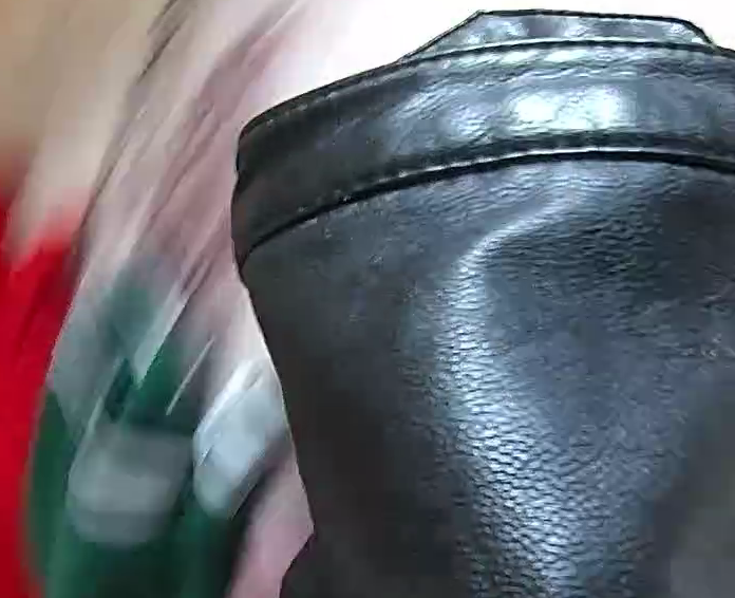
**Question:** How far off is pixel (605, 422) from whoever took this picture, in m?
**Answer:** It's roughly 0.074 m from the lens.

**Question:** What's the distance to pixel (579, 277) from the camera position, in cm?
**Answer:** About 8.0 cm from the camera.

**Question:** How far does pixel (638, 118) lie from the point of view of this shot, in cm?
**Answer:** Its depth is about 8.2 cm.

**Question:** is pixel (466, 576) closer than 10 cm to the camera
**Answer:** yes

